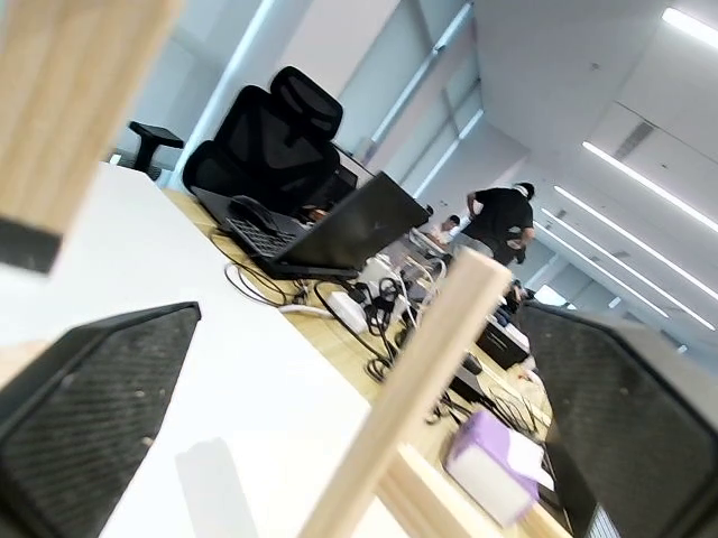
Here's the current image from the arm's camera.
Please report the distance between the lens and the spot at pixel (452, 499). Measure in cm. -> 15.2 cm
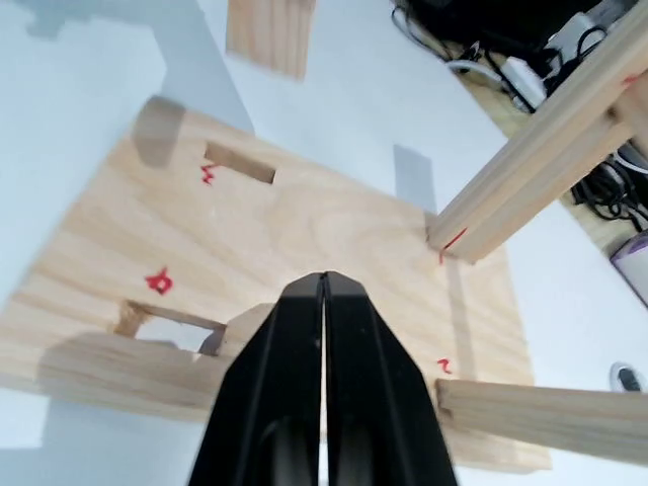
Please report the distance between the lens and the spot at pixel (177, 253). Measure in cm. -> 12.4 cm
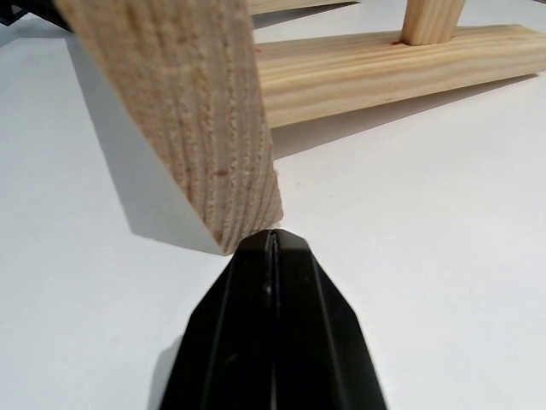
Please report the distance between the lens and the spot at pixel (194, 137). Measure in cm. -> 7.1 cm
